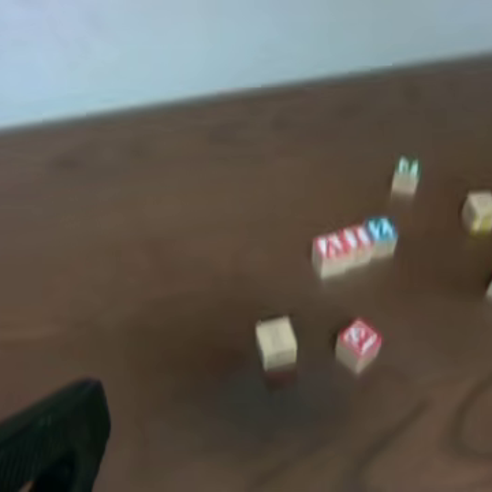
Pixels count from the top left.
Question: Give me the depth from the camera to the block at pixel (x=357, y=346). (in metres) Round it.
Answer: 0.38 metres

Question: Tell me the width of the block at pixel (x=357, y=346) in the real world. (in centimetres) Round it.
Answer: 4 centimetres

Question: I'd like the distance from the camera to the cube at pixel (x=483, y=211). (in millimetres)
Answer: 507 millimetres

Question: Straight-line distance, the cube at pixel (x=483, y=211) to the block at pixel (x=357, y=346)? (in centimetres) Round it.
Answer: 24 centimetres

